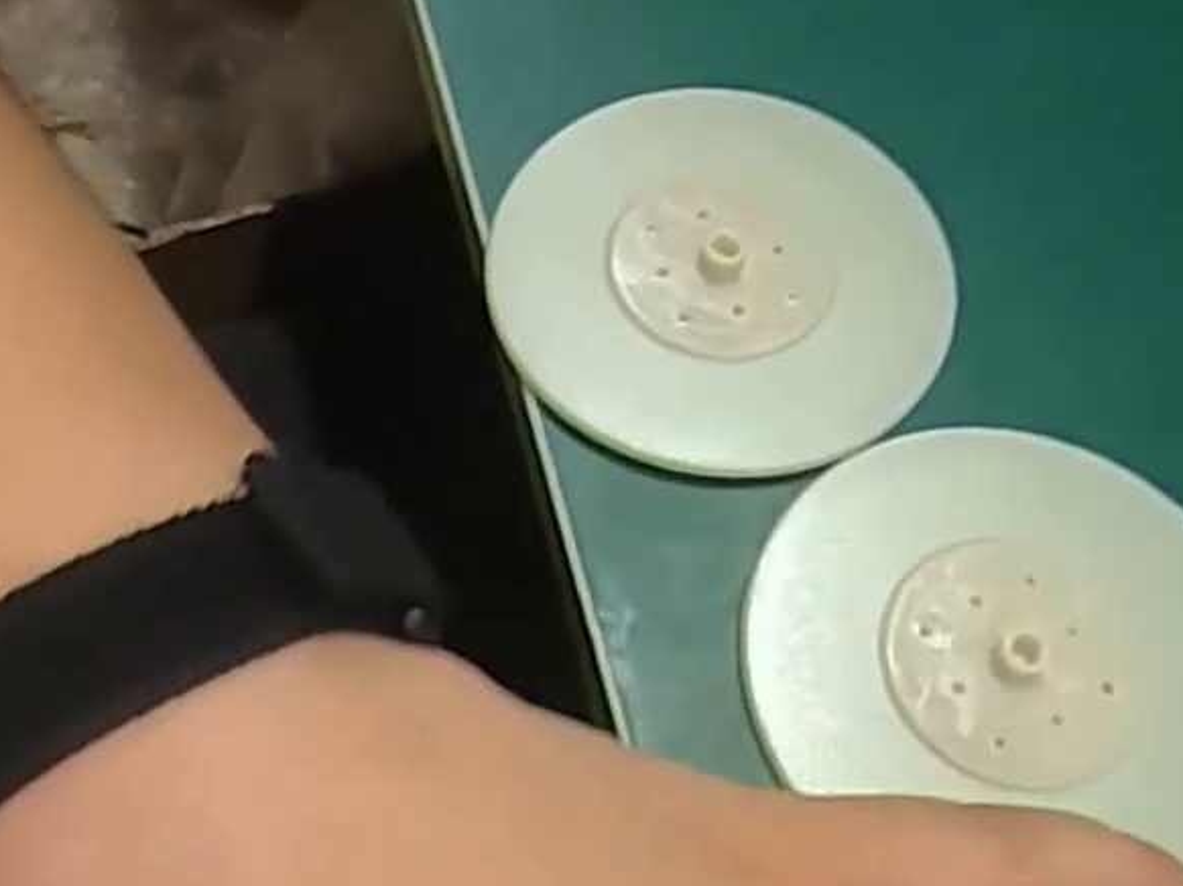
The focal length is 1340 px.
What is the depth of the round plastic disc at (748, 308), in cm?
25.3
